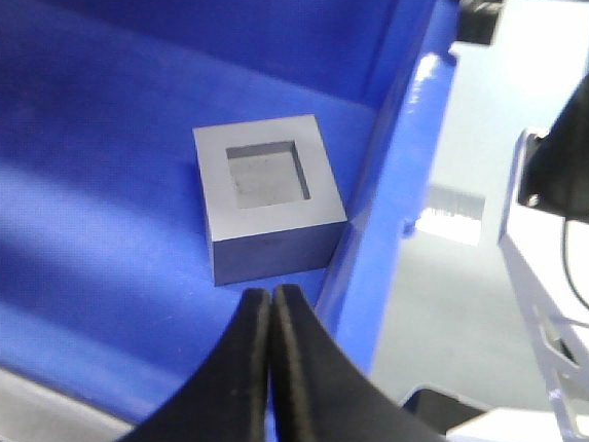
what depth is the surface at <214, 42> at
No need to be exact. About 19 inches
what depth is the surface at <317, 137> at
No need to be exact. About 15 inches
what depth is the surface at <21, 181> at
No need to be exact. About 16 inches
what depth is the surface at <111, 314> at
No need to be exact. About 15 inches
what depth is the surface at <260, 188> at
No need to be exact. About 14 inches
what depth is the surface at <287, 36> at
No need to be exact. About 18 inches
